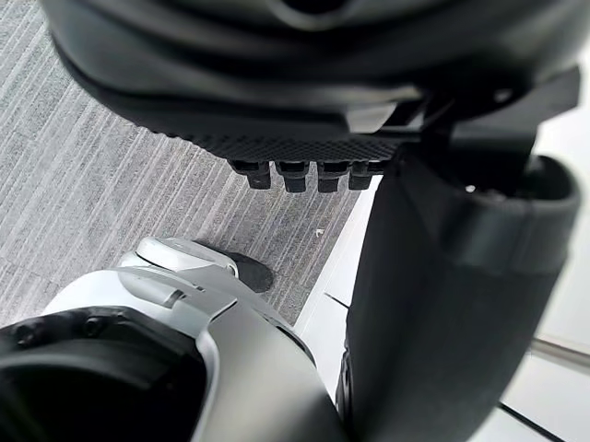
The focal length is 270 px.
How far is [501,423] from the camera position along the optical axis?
0.14 metres

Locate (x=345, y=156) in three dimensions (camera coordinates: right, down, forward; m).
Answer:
(0.010, -0.021, 0.075)

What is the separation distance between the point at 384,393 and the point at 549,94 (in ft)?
0.21

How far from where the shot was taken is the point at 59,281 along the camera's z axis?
0.55 metres

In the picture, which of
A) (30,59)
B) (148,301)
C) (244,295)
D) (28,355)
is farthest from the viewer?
(30,59)

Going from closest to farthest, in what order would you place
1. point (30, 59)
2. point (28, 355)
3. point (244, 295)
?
point (28, 355) < point (244, 295) < point (30, 59)

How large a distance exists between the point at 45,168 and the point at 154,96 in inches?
27.79

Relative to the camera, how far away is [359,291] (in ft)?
0.23

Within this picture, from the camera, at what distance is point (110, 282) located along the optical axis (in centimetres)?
12.6

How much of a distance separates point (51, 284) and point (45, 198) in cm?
17.0

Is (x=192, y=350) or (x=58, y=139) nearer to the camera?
(x=192, y=350)

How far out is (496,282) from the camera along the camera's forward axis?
43 mm

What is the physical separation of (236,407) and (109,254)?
2.079 ft

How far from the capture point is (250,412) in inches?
2.44

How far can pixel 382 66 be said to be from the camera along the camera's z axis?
0.04 meters

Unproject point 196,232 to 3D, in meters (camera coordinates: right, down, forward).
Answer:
(-0.238, -0.004, 0.592)

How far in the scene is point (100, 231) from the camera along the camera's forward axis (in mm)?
561

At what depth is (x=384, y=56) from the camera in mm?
43

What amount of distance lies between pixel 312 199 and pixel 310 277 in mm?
180

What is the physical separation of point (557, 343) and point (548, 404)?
0.090ft

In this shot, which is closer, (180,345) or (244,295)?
(180,345)

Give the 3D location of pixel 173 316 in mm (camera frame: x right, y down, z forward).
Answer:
(-45, 27, 92)

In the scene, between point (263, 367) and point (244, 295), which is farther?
point (244, 295)
